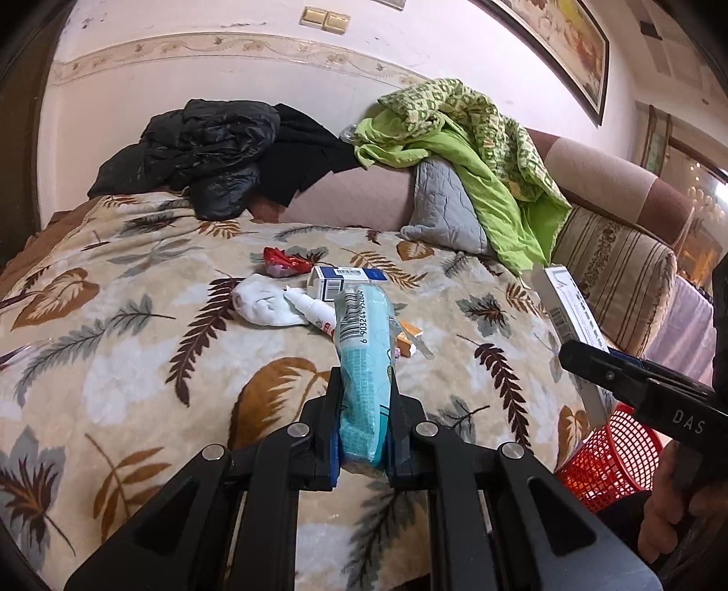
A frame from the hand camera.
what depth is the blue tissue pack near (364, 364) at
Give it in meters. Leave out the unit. 0.094
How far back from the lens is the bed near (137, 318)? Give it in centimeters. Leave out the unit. 24.6
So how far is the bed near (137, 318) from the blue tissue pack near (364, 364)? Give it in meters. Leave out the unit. 0.301
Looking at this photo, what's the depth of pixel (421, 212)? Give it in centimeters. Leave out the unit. 76.8
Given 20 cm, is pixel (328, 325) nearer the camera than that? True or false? False
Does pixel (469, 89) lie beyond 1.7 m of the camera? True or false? False
